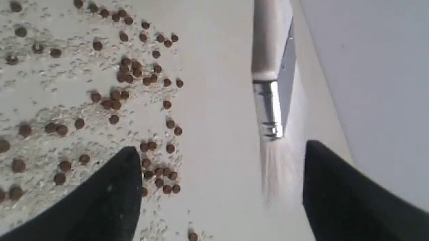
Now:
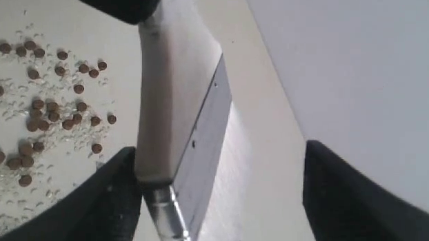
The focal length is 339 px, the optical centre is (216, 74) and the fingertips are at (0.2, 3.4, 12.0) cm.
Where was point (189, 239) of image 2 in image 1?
[279, 127]
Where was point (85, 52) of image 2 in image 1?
[162, 26]
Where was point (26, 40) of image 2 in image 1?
[120, 9]
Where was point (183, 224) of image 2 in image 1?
[275, 114]
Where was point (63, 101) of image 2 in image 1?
[143, 62]
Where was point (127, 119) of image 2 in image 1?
[191, 86]
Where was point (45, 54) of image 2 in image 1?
[133, 23]
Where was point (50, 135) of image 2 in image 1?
[133, 88]
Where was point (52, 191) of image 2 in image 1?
[132, 132]
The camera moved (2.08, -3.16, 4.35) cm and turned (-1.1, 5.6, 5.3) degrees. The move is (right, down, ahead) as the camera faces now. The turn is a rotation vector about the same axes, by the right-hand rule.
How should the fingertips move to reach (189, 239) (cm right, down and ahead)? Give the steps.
Same point in image 1: (279, 127)
Lens distortion: small
Corrected for the turn = (279, 127) rotated by (1.1, -5.6, -5.3) degrees = (249, 115)
Shift in y = 115 − 239 = -124 px
Pixels from centre = 115 − 74 = 41 px
Depth = (focal length × move down − pixels from centre × move ahead) ÷ shift = (339 × (-3.16) − 41 × 4.35) ÷ (-124) = (-1071.24 − 178.35) ÷ (-124) = -1249.59 ÷ (-124) = 10.1 cm
Right of the camera = (x − centre x) × depth ÷ focal length = (189 − 216) × 10.1 ÷ 339 = -0.8 cm
Down from the camera = (y − centre y) × depth ÷ focal length = (239 − 74) × 10.1 ÷ 339 = 4.9 cm
From the fingertips = (right, down, depth) − fingertips = (-0.8, 4.9, 10.1) − (0.2, 3.4, 12.0) = (-1.0, 1.5, -1.9) cm
Between the fingers? yes
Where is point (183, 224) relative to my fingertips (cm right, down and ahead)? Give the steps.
Same point in image 1: (275, 114)
Lens distortion: small
Corrected for the turn = (275, 114) rotated by (1.1, -5.6, -5.3) degrees = (244, 103)
Shift in y = 103 − 224 = -121 px
Pixels from centre = 103 − 74 = 29 px
Depth = (focal length × move down − pixels from centre × move ahead) ÷ shift = (339 × (-3.16) − 29 × 4.35) ÷ (-121) = (-1071.24 − 126.15) ÷ (-121) = -1197.39 ÷ (-121) = 9.9 cm
Right of the camera = (x − centre x) × depth ÷ focal length = (183 − 216) × 9.9 ÷ 339 = -1.0 cm
Down from the camera = (y − centre y) × depth ÷ focal length = (224 − 74) × 9.9 ÷ 339 = 4.4 cm
From the fingertips = (right, down, depth) − fingertips = (-1.0, 4.4, 9.9) − (0.2, 3.4, 12.0) = (-1.2, 1.0, -2.1) cm
Between the fingers? yes
